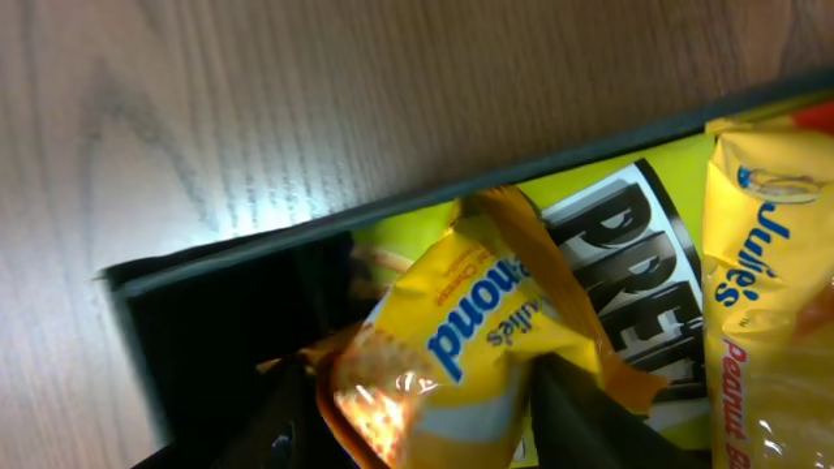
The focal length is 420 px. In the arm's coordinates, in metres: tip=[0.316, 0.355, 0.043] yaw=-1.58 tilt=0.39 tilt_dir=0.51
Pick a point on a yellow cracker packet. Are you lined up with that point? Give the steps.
Yellow cracker packet: pixel (443, 331)
Going straight down, the gripper lands at: (412, 387)
Error right in the picture ≈ 0.009 m
Error up in the picture ≈ 0.017 m
Picture right, in the arm's axes = (cos(yaw), sin(yaw)) = (cos(-1.58), sin(-1.58)) = (-0.009, -1.000)
Picture up, in the arm's axes = (-sin(yaw), cos(yaw)) = (1.000, -0.009)
Move = error right * picture right + error up * picture up = 0.009 * (-0.009, -1.000) + 0.017 * (1.000, -0.009) = (0.017, -0.009) m
Goal = tip + move = (0.316, 0.355) + (0.017, -0.009) = (0.333, 0.346) m
Distance to move = sqrt(0.017^2 + (-0.009)^2) = 0.019 m
Lined up (within 0.02 m)? 0.019 < 0.02, so yes
